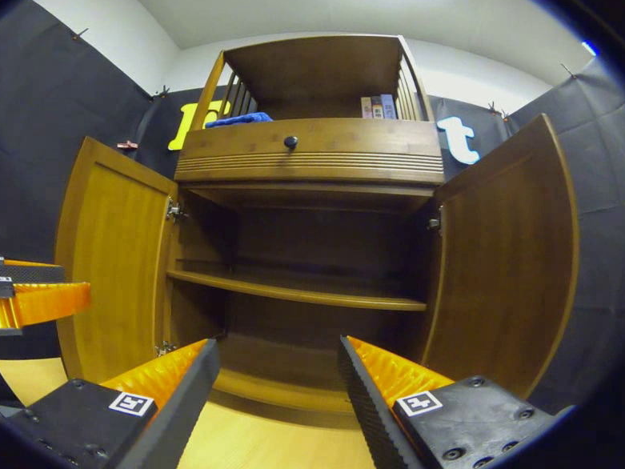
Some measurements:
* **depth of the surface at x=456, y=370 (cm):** 24.9
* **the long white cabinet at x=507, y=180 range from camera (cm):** long white cabinet not visible
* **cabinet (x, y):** x=316, y=147
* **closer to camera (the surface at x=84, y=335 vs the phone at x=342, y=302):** no phone visible
